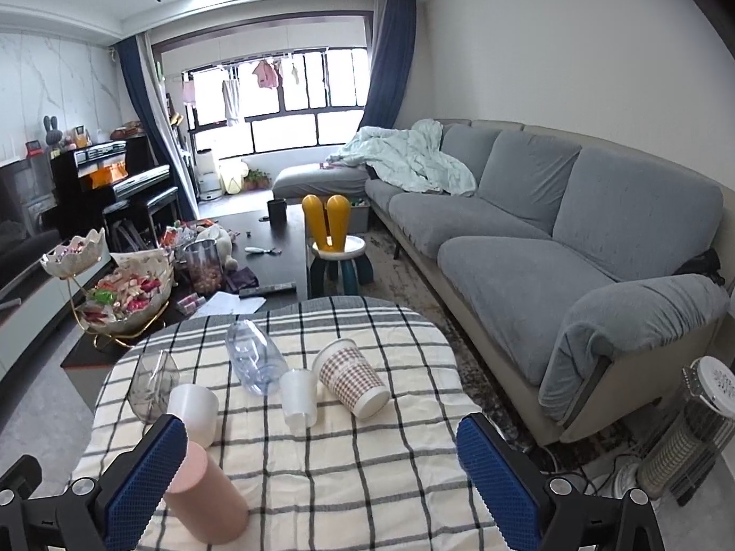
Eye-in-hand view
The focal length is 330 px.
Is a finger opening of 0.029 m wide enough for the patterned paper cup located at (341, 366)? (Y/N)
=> N
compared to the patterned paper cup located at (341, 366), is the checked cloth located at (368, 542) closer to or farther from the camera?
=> closer
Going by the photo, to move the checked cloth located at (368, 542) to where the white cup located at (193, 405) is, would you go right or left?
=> left
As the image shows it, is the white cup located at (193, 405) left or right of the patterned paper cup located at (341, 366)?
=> left
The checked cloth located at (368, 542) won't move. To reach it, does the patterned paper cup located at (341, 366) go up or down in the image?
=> down
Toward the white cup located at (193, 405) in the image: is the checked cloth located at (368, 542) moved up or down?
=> up
